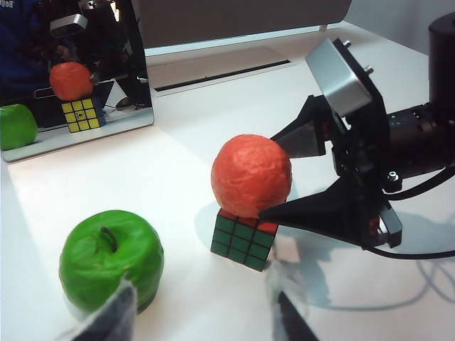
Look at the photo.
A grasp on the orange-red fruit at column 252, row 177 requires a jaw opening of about 0.07 m.
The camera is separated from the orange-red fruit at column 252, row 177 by 0.26 m.
